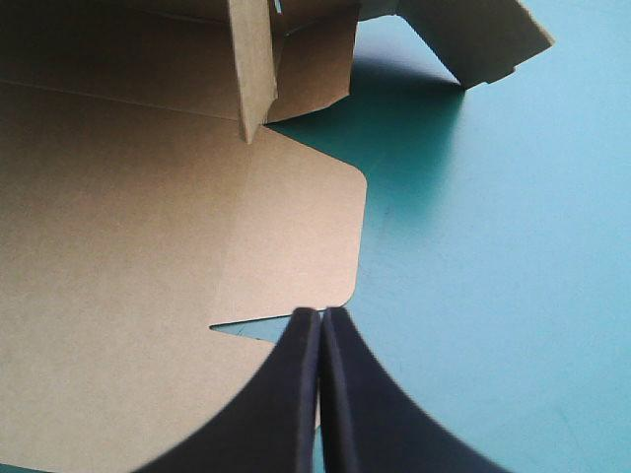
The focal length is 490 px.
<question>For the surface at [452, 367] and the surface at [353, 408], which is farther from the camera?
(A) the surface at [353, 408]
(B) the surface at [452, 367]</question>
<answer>B</answer>
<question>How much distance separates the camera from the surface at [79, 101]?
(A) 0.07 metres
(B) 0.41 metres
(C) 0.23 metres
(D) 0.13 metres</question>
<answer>B</answer>
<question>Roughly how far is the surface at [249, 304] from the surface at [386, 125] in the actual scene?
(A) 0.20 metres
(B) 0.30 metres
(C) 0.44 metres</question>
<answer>A</answer>
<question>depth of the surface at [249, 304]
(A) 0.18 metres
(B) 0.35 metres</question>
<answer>B</answer>
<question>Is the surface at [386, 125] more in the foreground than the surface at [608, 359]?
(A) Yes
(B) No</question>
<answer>B</answer>
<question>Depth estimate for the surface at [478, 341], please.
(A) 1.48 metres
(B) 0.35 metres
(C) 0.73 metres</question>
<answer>B</answer>
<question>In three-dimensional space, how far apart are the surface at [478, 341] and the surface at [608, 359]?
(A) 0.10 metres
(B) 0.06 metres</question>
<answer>A</answer>
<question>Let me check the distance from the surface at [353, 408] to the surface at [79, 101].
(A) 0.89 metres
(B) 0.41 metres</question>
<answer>B</answer>
